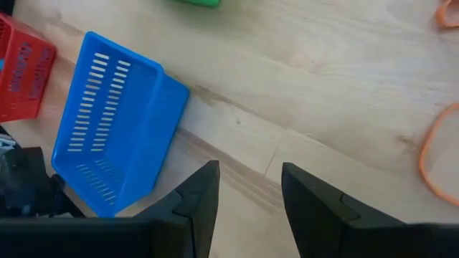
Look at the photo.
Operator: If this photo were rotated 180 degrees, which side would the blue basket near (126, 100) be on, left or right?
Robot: right
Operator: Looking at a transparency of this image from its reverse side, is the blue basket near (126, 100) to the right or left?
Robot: right
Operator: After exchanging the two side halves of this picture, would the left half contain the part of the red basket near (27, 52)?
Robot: no
